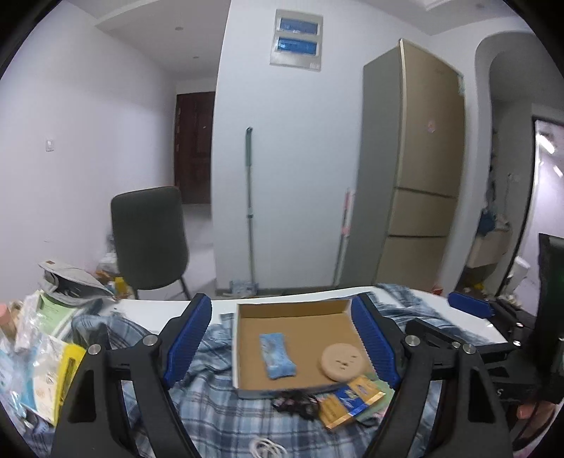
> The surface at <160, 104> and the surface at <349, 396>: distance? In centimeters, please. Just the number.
378
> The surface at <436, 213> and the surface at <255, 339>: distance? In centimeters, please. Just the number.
117
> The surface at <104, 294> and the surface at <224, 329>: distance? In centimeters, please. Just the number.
30
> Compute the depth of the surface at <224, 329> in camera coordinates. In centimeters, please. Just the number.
38
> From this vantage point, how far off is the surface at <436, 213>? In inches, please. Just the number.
39
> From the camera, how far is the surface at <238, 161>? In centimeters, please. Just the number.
126
